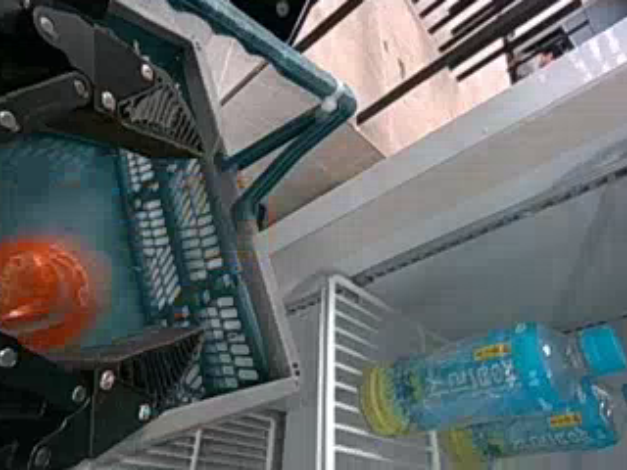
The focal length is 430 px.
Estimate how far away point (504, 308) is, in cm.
46.5
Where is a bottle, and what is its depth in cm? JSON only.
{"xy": [508, 375], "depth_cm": 30.6}
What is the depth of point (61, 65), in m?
0.116
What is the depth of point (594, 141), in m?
0.288
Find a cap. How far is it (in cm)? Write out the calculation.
Pixel: (602, 349)
Opposite edges: (585, 356), (619, 345)
Size in the image = √((619 − 585)² + (356 − 345)²) = 36 px
Actual size ≈ 2.5 cm
Distance from the camera = focal length × actual size / size in the image = 430 × 2.5 / 36 = 29.9 cm
